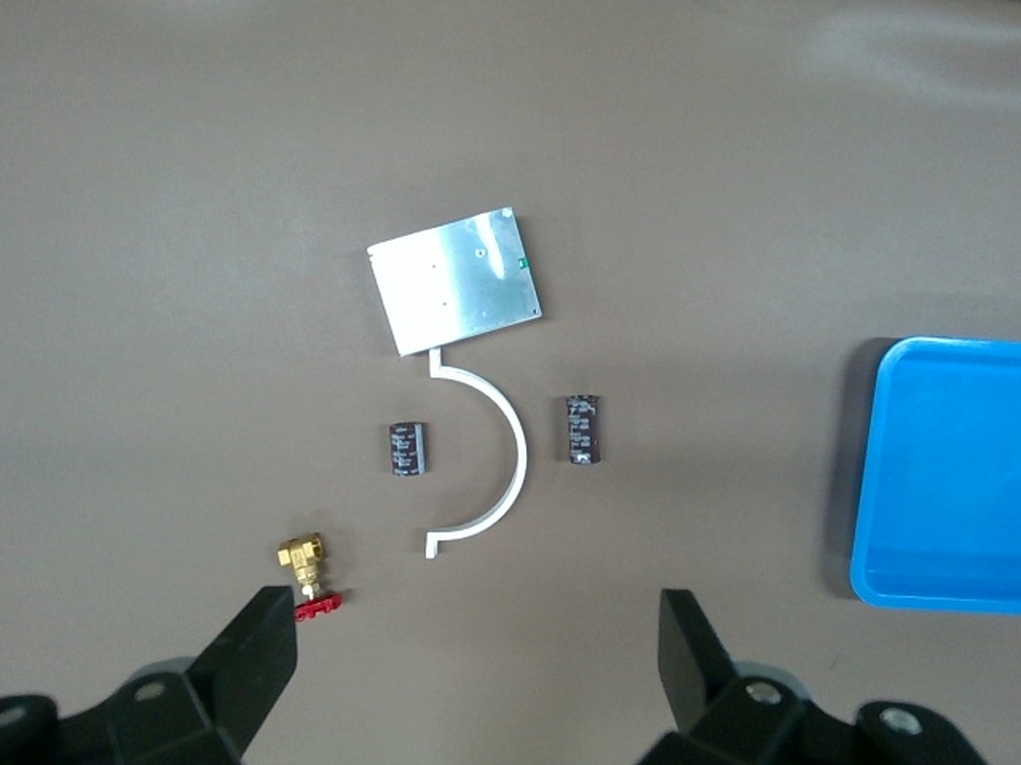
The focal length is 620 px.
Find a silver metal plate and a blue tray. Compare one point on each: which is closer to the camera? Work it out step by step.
Silver metal plate: at (455, 282), depth ≈ 53.7 cm
Blue tray: at (937, 537), depth ≈ 61.7 cm
Comparison: 53.7 < 61.7
Answer: silver metal plate
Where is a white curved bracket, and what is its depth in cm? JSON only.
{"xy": [444, 373], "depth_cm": 56.2}
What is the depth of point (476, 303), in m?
0.54
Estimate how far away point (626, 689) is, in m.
0.63
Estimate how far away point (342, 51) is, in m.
0.55
